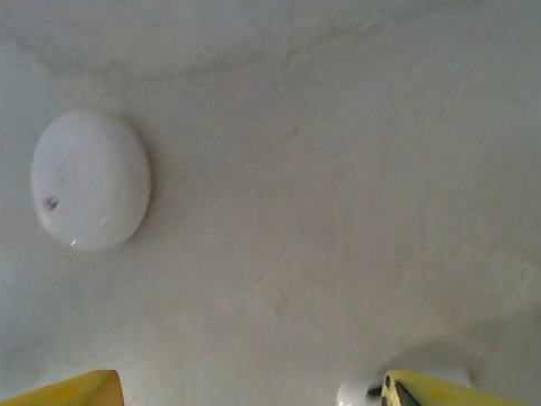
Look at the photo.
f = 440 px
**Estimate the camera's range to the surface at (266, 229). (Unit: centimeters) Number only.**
13.3

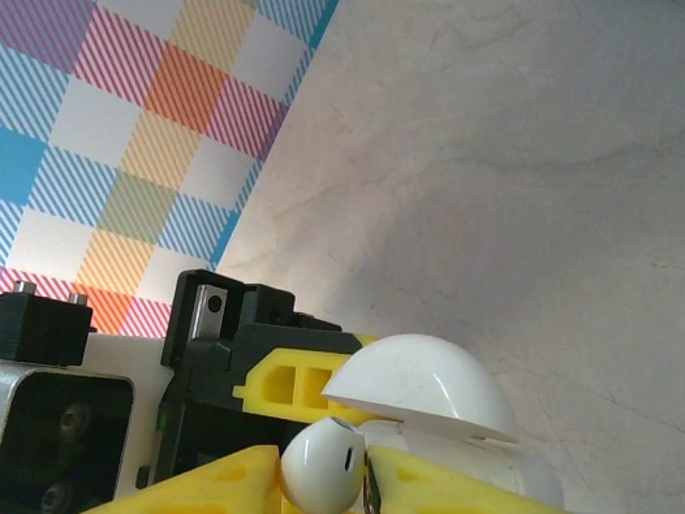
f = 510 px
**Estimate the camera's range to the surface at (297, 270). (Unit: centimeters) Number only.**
57.0

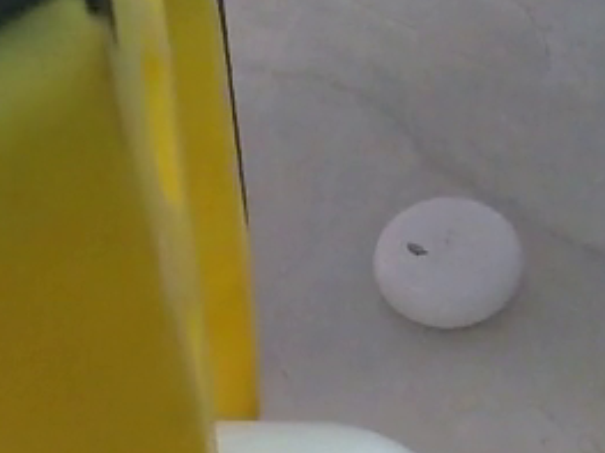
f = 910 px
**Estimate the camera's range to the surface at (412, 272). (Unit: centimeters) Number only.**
30.9

